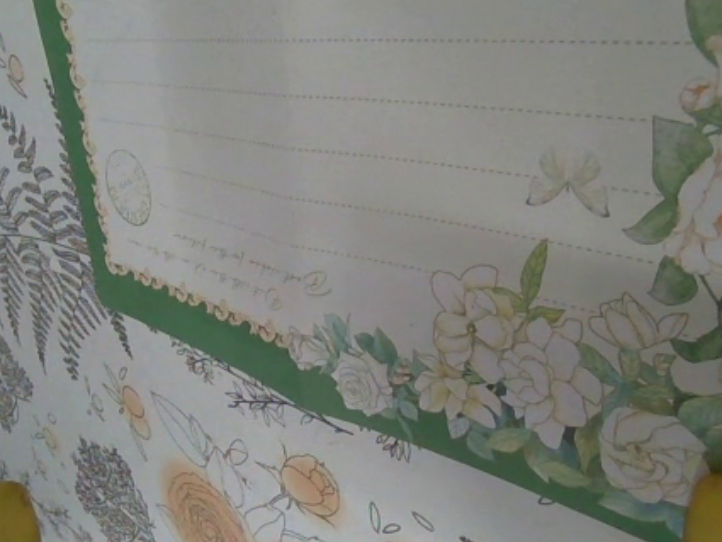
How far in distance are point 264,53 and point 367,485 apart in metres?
0.088

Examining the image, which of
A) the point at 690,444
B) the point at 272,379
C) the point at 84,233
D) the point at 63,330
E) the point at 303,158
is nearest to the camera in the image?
the point at 690,444

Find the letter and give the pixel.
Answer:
(405, 72)

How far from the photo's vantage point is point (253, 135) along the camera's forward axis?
127 mm

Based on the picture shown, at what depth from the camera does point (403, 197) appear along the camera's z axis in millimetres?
109

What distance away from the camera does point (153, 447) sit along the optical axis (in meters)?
0.199

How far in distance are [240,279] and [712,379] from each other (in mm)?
93

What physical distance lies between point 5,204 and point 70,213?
0.044 meters

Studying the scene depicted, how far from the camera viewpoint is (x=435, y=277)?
110mm

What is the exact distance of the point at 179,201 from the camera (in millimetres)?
150

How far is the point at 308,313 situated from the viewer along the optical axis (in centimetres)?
13.4

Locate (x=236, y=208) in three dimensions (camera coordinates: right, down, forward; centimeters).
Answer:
(-2.6, -1.3, 13.8)

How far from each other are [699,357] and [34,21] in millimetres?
167

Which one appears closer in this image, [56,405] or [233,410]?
[233,410]

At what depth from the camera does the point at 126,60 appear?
14.6 cm

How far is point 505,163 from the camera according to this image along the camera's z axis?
0.312ft

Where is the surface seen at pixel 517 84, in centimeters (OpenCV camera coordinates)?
(2.1, -2.5, 9.0)

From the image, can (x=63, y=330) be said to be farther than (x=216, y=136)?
Yes
